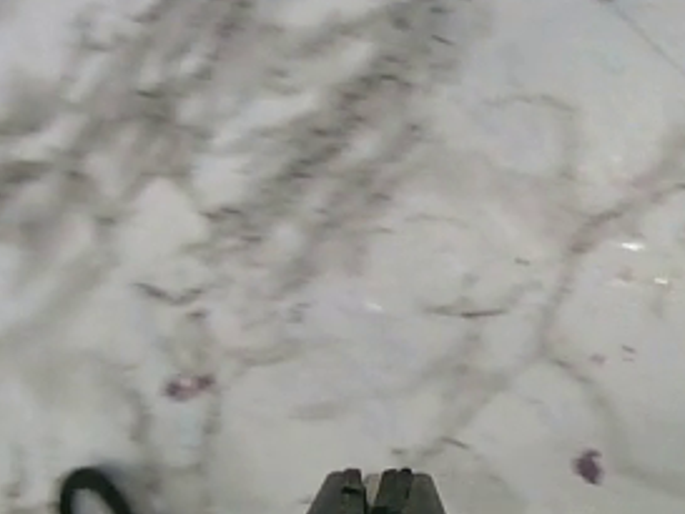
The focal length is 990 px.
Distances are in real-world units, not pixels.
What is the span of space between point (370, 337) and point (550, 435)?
0.205ft

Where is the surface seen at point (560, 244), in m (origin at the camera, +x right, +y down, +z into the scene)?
(0.057, -0.003, 0.254)

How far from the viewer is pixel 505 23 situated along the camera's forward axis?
255 mm

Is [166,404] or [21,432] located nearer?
[166,404]

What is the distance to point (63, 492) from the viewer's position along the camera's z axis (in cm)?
36.6

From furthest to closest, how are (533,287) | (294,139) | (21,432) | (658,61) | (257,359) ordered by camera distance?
1. (21,432)
2. (257,359)
3. (294,139)
4. (533,287)
5. (658,61)

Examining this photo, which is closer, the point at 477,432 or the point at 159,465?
the point at 477,432

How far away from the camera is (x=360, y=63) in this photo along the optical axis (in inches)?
11.13

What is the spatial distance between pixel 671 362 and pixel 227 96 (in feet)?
0.514

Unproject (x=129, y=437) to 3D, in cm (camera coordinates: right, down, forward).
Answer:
(-7.7, 6.6, 36.1)

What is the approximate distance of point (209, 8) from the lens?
312 mm

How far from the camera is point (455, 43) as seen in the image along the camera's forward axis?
0.265 m

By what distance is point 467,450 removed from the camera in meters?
0.277

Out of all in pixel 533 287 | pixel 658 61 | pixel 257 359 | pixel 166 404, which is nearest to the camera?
pixel 658 61

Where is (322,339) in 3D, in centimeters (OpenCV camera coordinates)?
(-0.6, 2.6, 30.3)

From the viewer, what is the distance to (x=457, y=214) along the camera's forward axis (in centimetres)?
27.0

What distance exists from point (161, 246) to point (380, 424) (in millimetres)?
99

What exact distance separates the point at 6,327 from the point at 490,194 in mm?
217

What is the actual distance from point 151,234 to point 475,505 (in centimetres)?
14.2

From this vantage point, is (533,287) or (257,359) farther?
(257,359)

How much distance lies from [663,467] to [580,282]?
5.3 cm

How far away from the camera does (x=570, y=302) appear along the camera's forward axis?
0.254m

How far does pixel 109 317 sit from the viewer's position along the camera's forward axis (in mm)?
357
